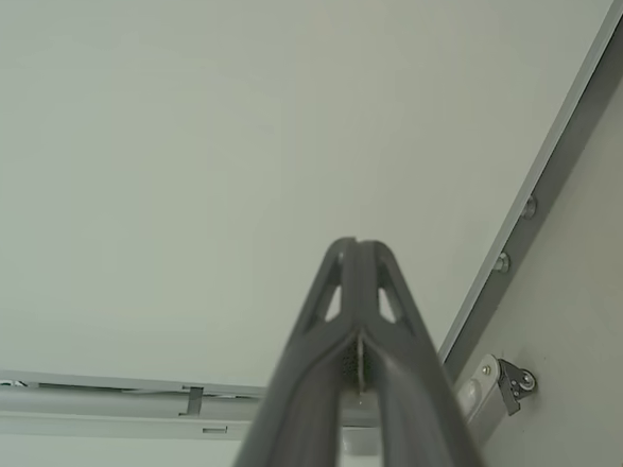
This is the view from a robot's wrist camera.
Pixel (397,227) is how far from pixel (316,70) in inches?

10.1 inches

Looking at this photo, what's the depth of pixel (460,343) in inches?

38.9 inches

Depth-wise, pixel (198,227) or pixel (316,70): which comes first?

pixel (316,70)

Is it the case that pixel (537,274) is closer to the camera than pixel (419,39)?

no

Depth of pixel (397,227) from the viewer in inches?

29.1 inches

